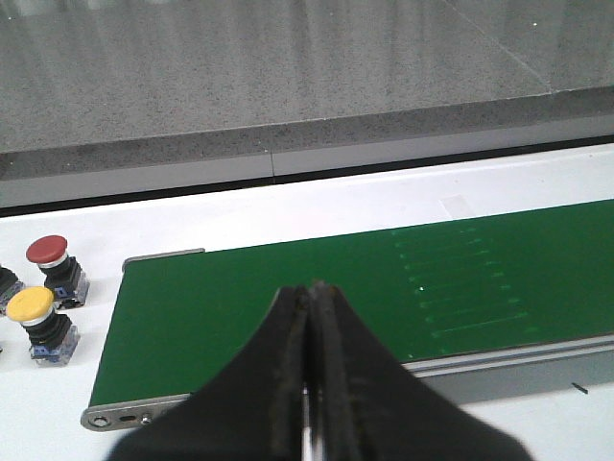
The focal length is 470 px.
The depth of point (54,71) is 79 cm.
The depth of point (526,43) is 76 cm.
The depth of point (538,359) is 36 cm.
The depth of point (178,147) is 61 cm.
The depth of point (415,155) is 67 cm.
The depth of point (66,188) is 63 cm.
